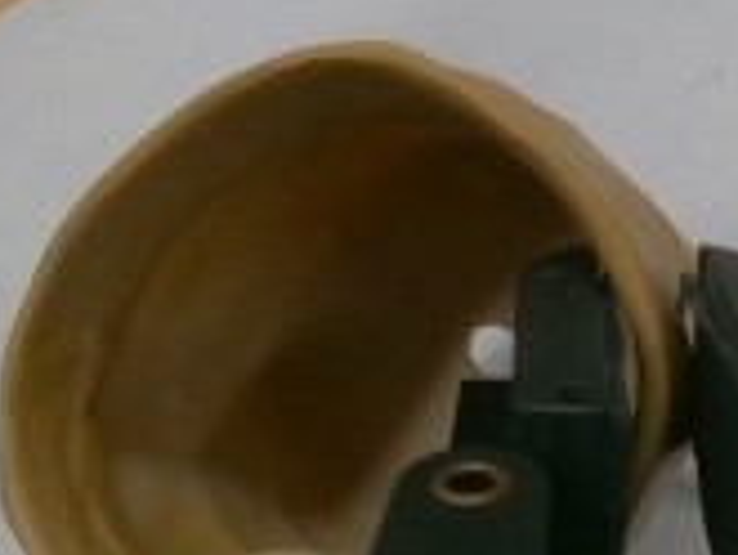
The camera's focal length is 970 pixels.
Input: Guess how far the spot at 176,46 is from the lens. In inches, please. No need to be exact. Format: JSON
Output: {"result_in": 12}
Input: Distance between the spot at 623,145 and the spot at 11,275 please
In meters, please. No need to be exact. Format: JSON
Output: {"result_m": 0.17}
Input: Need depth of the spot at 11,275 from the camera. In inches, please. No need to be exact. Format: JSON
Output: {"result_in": 11}
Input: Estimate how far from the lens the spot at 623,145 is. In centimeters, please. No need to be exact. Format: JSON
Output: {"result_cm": 24}
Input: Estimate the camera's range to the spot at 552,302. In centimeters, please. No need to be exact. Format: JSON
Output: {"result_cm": 10}
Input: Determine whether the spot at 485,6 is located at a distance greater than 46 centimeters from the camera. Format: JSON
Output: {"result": false}
